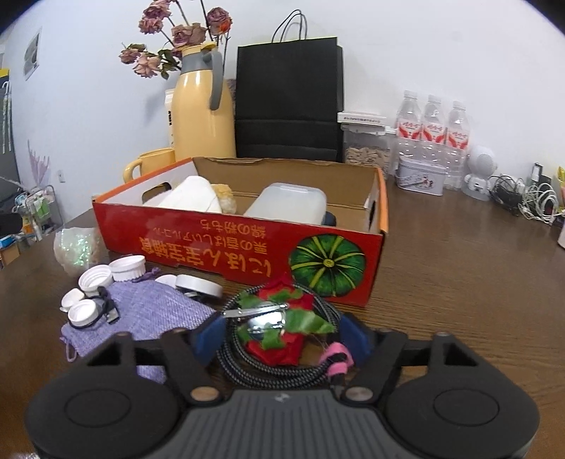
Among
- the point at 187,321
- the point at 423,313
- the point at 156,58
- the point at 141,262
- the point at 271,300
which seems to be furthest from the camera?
the point at 156,58

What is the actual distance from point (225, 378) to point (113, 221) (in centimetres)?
22.7

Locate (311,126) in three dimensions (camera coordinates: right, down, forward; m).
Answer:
(0.065, -0.283, 0.527)

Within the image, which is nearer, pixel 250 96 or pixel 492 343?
pixel 492 343

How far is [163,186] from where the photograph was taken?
0.379 m

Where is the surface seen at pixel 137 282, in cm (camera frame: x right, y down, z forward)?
(-13.8, 2.6, 22.2)

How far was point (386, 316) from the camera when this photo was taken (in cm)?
20.3

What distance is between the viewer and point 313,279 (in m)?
0.208

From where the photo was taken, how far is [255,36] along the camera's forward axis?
1.750 ft

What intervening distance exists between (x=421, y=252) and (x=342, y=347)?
0.674ft

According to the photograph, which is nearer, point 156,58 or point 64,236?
point 64,236

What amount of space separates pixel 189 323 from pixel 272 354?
67 mm

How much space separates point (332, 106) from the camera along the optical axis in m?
0.489

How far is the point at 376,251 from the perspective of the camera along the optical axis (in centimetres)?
17.8

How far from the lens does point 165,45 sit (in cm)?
58.4

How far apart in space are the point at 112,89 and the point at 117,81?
4.9cm

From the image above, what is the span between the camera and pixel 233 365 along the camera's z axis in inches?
5.59

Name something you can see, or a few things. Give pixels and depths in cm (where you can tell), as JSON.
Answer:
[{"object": "coiled braided cable", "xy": [275, 374]}, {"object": "red-and-green brooch", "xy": [278, 332], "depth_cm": 14.2}, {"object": "red cardboard box", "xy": [247, 247], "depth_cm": 21.2}, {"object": "purple woven pouch", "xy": [148, 314], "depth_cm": 17.3}, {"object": "wooden table", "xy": [459, 268], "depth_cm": 25.7}]
